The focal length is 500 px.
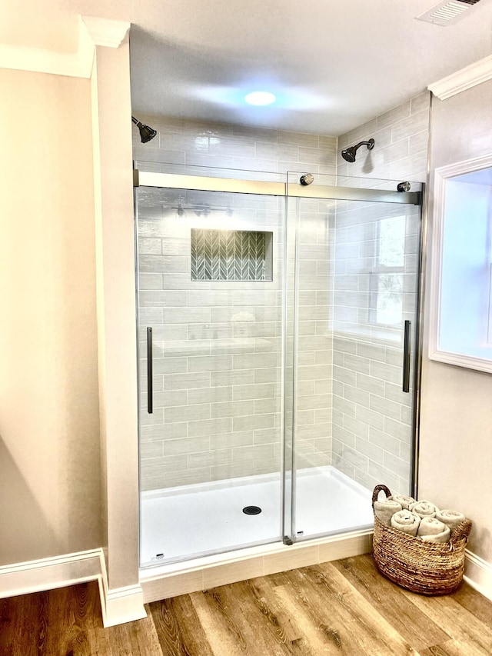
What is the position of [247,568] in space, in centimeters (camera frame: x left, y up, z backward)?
(-1, -118, -244)

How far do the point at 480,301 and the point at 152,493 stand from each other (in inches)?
75.4

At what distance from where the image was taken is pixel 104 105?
201 centimetres

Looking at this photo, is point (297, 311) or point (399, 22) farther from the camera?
point (297, 311)

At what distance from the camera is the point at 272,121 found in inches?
120

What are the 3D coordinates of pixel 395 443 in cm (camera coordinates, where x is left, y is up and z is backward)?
(-84, -65, -279)

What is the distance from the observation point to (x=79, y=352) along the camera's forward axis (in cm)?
243

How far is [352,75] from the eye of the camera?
240cm

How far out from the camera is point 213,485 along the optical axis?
271 centimetres

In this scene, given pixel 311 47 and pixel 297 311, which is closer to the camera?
pixel 311 47

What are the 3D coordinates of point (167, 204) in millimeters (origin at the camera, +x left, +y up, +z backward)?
(370, 578, -2330)

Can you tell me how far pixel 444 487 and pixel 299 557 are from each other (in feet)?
2.73

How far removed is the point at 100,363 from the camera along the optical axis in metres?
2.38

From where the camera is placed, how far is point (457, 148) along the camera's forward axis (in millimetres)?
2414

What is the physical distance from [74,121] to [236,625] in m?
2.37

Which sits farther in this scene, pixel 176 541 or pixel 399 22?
pixel 176 541

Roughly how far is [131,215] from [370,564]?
6.85 ft

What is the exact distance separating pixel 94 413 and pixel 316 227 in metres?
1.47

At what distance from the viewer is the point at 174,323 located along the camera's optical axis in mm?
2441

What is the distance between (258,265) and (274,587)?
1.57m

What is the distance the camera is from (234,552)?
8.06ft
